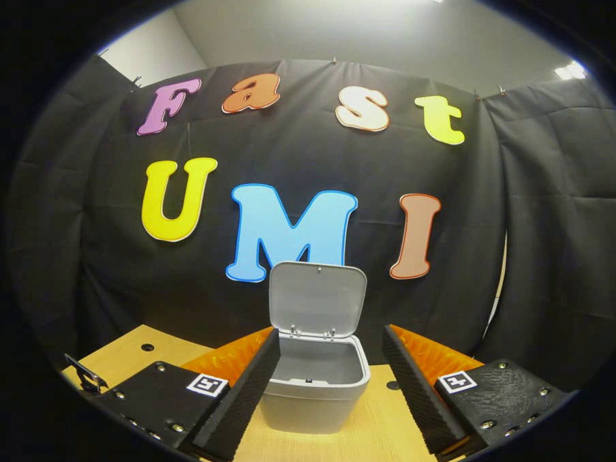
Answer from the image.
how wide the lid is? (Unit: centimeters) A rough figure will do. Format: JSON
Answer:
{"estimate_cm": 19}
